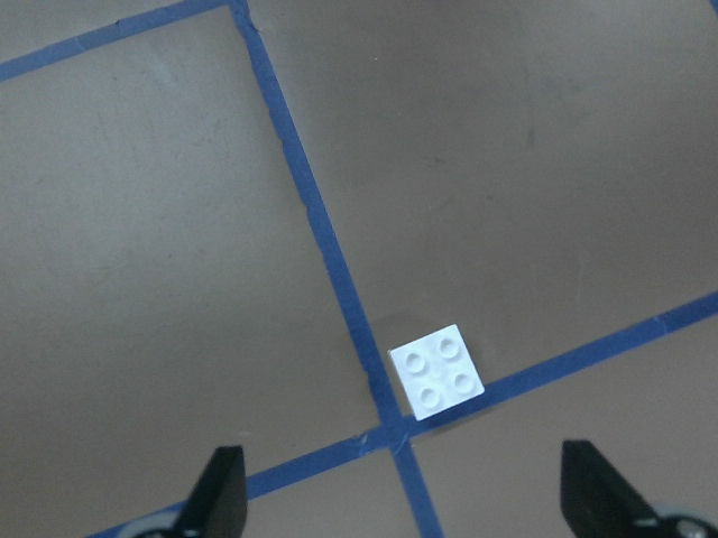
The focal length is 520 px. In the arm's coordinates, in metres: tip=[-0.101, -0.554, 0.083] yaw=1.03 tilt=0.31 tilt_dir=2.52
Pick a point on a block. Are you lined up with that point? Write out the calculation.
Block: at (434, 367)
Where the gripper would land: (383, 429)
Offset right in the image ≈ 0.021 m
Offset up in the image ≈ 0.027 m
Image right, in the arm's axes = (cos(yaw), sin(yaw)) = (cos(1.03), sin(1.03)) = (0.515, 0.857)
Image up, in the arm's axes = (-sin(yaw), cos(yaw)) = (-0.857, 0.515)
Move = offset right × image right + offset up × image up = 0.021 × (0.515, 0.857) + 0.027 × (-0.857, 0.515) = (-0.012, 0.032) m
New position = tip + move = (-0.101, -0.554) + (-0.012, 0.032) = (-0.113, -0.522) m
Length of the move = √((-0.012)² + 0.032²) = 0.034 m
Lined up (within 0.02 m)? 0.034 ≥ 0.02, so no
